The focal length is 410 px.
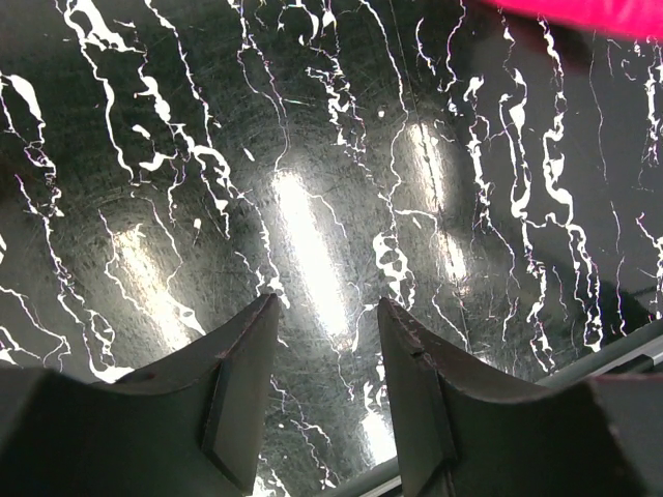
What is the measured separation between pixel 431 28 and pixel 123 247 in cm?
27.0

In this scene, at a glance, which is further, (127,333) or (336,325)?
(336,325)

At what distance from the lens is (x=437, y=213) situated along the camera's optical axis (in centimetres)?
32.8

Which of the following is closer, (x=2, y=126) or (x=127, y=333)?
(x=2, y=126)

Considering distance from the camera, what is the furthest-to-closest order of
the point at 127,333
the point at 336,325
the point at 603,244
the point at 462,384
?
the point at 603,244, the point at 336,325, the point at 127,333, the point at 462,384

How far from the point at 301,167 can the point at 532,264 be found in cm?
23.0

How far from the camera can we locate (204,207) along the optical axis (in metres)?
0.28

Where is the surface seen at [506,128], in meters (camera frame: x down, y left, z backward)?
(-0.102, -0.143, -0.331)

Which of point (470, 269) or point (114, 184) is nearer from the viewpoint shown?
point (114, 184)

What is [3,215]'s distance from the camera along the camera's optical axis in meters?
0.24

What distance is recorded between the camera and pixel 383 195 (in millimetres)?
312

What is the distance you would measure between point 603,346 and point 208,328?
15.37 inches

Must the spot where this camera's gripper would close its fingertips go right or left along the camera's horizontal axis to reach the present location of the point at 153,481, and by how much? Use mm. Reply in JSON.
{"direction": "left", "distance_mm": 24}

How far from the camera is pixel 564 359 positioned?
401mm

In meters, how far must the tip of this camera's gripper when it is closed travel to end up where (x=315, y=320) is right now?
0.17

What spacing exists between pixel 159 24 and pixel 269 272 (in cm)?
17.6

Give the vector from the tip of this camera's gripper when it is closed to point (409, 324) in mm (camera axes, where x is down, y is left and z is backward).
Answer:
(1, -23, 38)

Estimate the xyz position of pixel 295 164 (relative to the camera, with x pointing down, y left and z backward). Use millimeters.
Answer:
(-63, 27, -289)

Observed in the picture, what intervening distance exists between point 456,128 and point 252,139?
0.16 meters

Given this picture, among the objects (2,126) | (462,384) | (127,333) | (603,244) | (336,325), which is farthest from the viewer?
(603,244)

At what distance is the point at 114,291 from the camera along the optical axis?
271 millimetres

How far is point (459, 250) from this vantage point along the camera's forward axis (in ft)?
1.12

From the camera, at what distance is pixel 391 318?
0.13 metres

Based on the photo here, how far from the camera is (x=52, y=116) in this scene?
0.24 m

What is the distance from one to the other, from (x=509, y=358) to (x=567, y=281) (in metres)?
0.09

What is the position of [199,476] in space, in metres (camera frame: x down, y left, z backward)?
(0.041, 0.024, -0.073)

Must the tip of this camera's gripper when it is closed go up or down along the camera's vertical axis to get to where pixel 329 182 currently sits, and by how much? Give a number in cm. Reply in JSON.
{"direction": "up", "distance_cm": 7.1}
